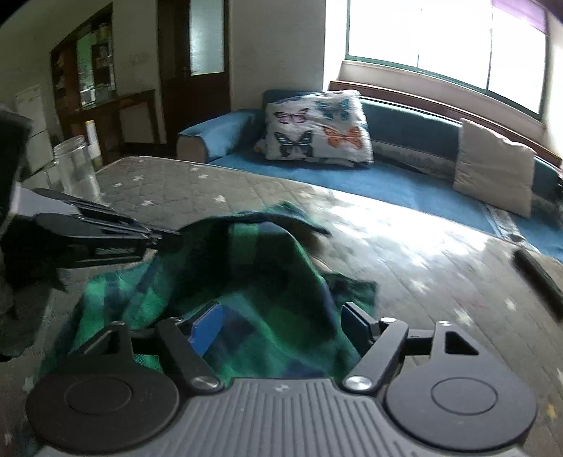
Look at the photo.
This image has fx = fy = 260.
Input: distance camera the spot at 486,158
Output: 1.17m
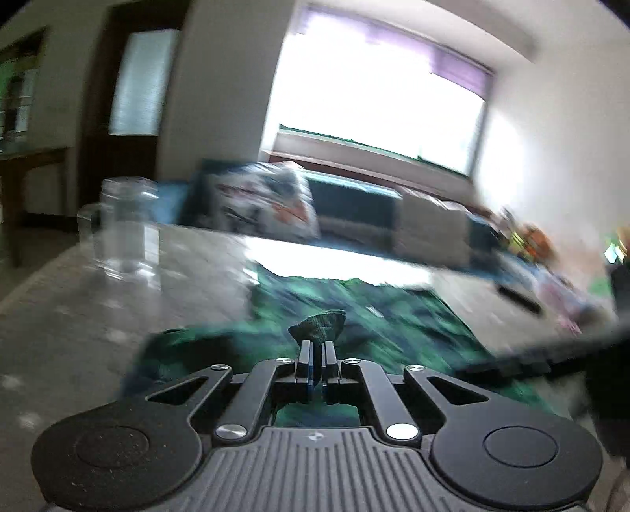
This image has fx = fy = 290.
Input: distance camera the spot at 427,84
Output: 2.32m
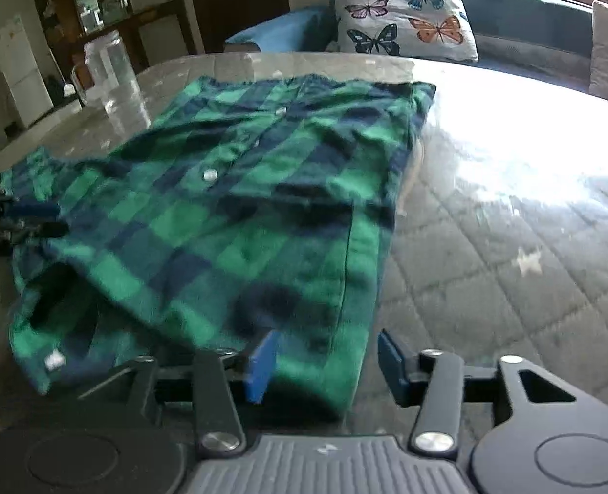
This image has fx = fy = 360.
Input: distance camera the spot at 67,231
Output: 0.28m
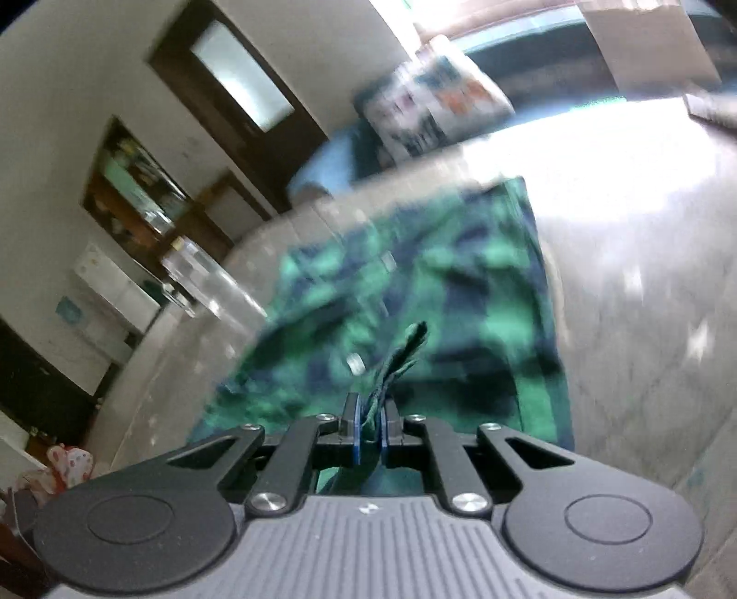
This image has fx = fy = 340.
Input: distance camera the spot at 407,91
Output: 1.35m
